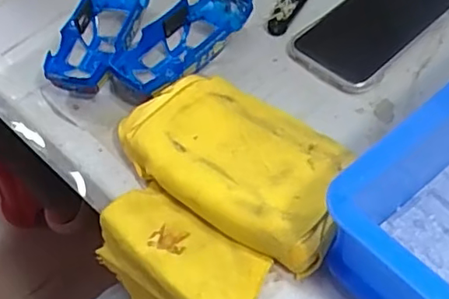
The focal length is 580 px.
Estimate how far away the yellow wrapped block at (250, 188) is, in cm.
40.8
